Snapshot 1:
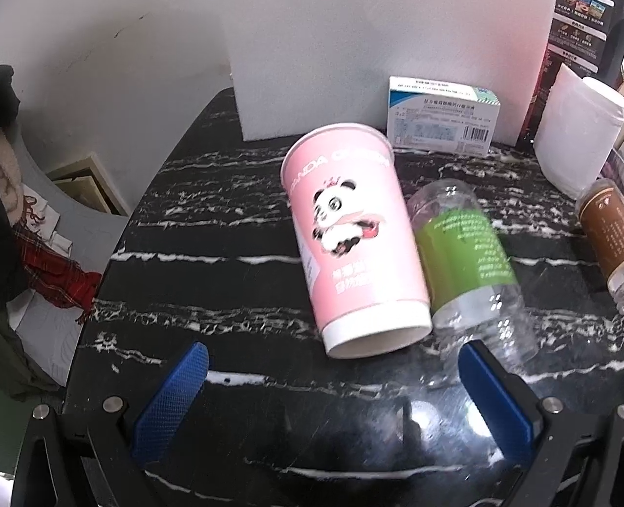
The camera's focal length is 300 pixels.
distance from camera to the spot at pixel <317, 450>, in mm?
152
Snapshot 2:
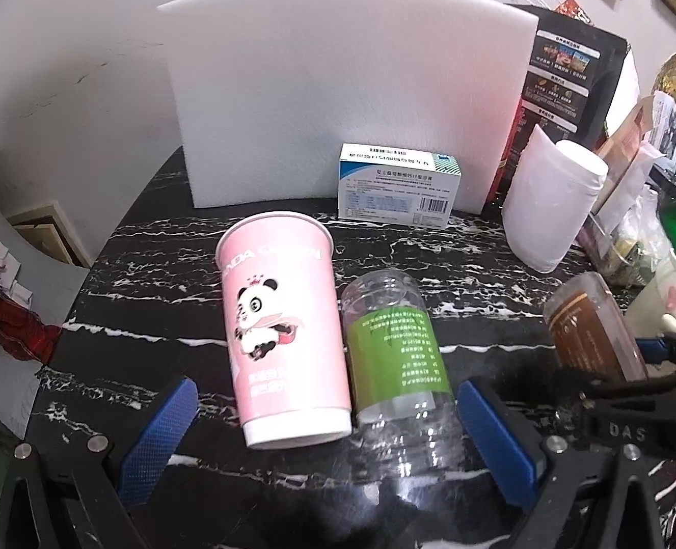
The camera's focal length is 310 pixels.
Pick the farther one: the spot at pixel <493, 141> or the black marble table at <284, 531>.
spot at pixel <493, 141>
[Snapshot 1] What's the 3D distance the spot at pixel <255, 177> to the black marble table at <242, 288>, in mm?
135
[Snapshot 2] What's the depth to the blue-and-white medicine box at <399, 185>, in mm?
299
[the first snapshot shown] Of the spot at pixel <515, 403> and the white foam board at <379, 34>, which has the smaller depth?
spot at pixel <515, 403>
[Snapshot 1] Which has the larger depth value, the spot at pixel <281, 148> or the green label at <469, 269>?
spot at pixel <281, 148>
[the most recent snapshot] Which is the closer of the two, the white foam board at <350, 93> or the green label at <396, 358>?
green label
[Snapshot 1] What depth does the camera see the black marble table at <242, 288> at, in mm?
228
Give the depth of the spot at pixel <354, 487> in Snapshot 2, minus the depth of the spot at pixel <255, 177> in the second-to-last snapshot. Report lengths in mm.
-145
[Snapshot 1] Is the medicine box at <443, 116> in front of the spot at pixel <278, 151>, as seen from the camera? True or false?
True.
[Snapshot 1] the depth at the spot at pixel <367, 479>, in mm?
137
